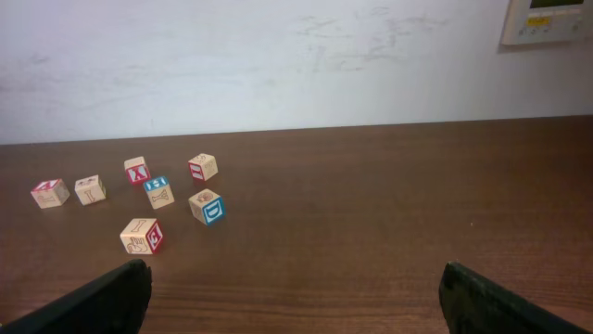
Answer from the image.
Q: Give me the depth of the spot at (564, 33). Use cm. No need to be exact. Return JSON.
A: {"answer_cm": 52}
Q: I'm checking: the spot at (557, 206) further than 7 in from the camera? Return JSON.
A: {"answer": true}
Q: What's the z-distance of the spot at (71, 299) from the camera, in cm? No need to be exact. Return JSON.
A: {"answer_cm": 7}
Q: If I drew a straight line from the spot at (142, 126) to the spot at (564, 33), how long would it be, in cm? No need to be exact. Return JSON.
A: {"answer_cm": 83}
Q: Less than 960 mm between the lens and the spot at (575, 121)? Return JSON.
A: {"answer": true}
